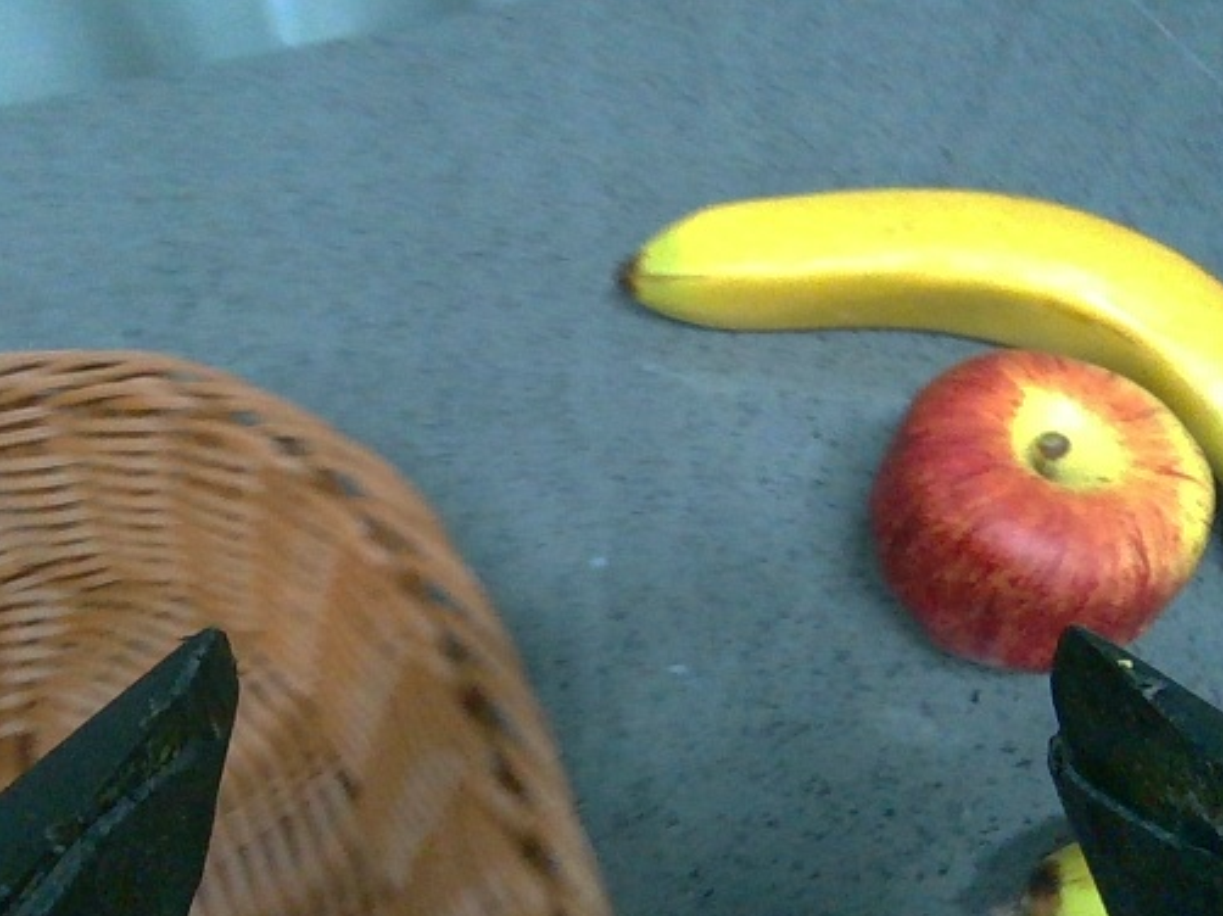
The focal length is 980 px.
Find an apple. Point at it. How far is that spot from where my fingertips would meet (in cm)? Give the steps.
Where the fingertips would meet: pixel (625, 645), depth ≈ 10.2 cm
Apple: pixel (1043, 503), depth ≈ 19.8 cm
Ahead = object depth - fingertip depth = 19.8 - 10.2 = 9.6 cm
Right of the fingertips ≈ 9.4 cm
Down from the fingertips ≈ -0.9 cm
Total distance = sqrt(ahead^2 + right^2 + down^2) = sqrt(9.6^2 + 9.4^2 + (-0.9)^2) = 13.5 cm
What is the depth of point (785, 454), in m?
0.279
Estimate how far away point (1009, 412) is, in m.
0.212
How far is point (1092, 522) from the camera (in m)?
0.195
